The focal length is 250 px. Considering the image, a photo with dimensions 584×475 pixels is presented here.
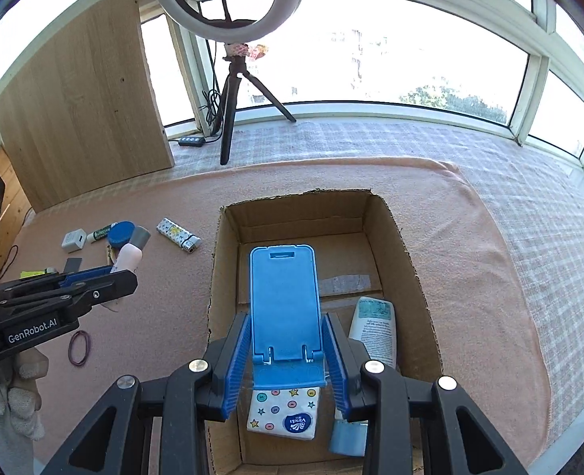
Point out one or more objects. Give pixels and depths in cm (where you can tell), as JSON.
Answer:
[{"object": "purple hair tie", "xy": [80, 346]}, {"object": "bright blue phone stand", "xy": [284, 298], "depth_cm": 12.6}, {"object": "brown cardboard box", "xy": [408, 267], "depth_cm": 20.2}, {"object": "white tissue pack", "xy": [282, 412], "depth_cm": 15.6}, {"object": "white tube", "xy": [374, 330], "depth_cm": 19.6}]

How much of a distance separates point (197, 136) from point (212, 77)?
0.466 ft

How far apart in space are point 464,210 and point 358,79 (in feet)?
1.246

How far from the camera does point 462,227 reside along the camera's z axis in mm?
299

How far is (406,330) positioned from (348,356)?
146 millimetres

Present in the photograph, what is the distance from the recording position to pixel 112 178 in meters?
0.435

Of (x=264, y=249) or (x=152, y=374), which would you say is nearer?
(x=264, y=249)

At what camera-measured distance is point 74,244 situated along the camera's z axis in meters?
0.317

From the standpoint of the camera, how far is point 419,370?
0.166 metres

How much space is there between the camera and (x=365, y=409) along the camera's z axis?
0.061 meters

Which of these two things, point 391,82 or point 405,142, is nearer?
point 405,142

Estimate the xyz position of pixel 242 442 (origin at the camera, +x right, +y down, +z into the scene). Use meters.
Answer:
(-0.043, 0.183, 0.163)

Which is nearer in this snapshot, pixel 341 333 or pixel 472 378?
pixel 341 333

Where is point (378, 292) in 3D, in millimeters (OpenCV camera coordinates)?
(93, 57, 250)

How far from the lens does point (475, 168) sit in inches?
15.54

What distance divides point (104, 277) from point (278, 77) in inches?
20.80

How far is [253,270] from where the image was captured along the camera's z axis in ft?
0.436

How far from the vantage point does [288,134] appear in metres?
0.472
